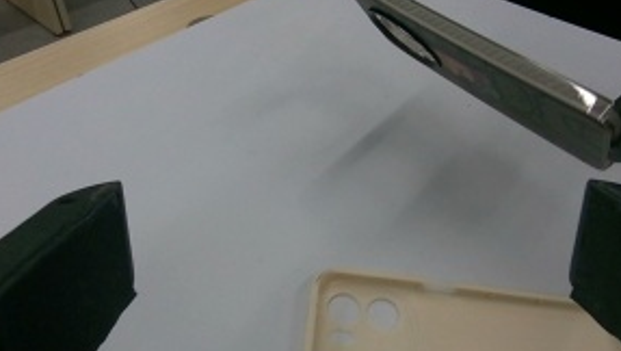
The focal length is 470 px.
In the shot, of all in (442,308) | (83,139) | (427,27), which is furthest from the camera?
(83,139)

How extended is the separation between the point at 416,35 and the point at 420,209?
0.111m

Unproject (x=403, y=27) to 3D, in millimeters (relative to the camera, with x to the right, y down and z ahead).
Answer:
(52, -83, 261)

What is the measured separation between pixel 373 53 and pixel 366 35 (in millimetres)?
30

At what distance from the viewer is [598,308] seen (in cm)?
8.6

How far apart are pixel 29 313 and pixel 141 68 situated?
0.364m

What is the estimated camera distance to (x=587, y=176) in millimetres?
336

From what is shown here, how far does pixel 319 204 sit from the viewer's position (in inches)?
11.93

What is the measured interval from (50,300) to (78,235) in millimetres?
11

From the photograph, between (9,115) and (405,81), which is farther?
(405,81)

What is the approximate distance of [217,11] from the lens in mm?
512

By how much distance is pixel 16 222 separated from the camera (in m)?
0.279

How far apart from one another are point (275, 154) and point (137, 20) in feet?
0.885

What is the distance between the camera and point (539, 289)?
269 mm

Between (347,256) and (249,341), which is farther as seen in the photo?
(347,256)

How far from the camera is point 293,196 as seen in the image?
307 millimetres

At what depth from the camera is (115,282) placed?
0.086 metres

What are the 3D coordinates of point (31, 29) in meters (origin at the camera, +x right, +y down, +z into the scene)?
(-1.005, -0.527, 1.674)

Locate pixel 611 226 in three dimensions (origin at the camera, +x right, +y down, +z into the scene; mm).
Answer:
(53, 9, 82)

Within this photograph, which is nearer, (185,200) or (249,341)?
(249,341)

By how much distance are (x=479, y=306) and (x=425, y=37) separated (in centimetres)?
14.9

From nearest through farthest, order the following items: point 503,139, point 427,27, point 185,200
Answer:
point 427,27, point 185,200, point 503,139

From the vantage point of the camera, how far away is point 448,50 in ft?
0.795
